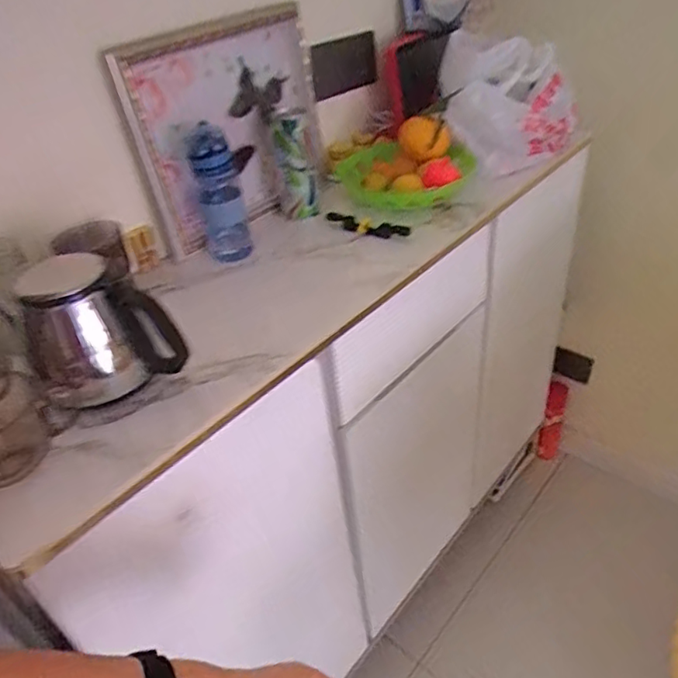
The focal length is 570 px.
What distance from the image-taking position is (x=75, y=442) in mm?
574

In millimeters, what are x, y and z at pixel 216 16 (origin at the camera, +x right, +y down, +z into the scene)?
(-174, -458, 808)

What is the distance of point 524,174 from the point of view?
0.972 meters

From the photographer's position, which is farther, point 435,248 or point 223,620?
point 435,248

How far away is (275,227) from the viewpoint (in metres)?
0.902

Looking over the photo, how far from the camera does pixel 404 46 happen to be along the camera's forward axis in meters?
1.033

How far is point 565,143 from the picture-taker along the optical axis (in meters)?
1.007

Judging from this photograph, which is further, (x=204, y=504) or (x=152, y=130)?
(x=152, y=130)

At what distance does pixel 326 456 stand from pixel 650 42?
1.218 metres

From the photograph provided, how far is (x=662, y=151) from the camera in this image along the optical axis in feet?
4.581

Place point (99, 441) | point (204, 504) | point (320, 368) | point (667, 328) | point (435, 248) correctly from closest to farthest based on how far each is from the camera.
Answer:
point (99, 441) < point (204, 504) < point (320, 368) < point (435, 248) < point (667, 328)

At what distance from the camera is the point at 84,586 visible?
542mm

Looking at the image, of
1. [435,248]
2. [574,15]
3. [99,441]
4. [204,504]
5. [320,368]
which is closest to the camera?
[99,441]

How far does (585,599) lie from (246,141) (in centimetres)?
133.6

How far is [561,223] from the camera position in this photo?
3.936 feet

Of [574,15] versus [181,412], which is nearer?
[181,412]

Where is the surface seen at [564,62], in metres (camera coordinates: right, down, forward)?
(0.504, -0.619, 1.272)

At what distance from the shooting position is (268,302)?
84.1cm

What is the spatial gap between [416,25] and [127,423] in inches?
33.91

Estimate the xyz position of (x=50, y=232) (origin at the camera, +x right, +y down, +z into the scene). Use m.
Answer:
(-0.389, -0.144, 0.768)

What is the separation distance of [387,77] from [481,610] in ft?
3.924

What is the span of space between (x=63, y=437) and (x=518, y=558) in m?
1.230

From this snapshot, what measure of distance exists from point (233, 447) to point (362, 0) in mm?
850
